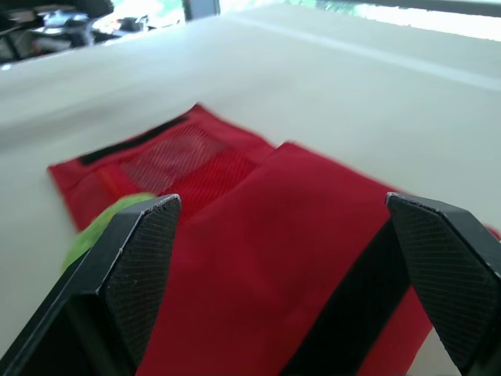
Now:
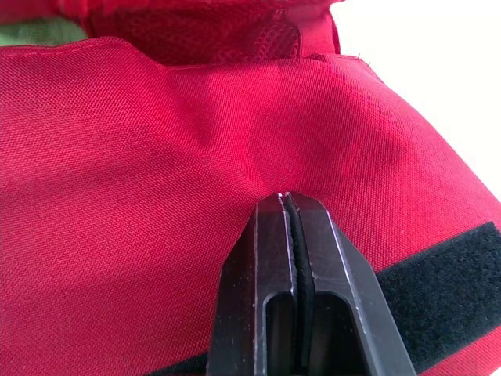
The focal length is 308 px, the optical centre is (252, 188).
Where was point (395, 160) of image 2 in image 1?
[306, 202]
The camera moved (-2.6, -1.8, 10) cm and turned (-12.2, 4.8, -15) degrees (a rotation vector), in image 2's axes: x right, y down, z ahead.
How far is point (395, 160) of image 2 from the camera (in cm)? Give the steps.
Same point in image 1: (306, 202)
Lens distortion: small
With the camera's turn undone = (306, 202) rotated by (12.2, -4.8, 15) degrees = (283, 147)
Parallax in x = 283 − 395 = -112 px
Pixels from centre = 283 − 252 = 31 px
Depth = (focal length × move right − pixels from centre × move ahead) ÷ parallax = (308 × (-2.6) − 31 × 10) ÷ (-112) = (-800.8 − 310) ÷ (-112) = -1110.8 ÷ (-112) = 9.9 cm
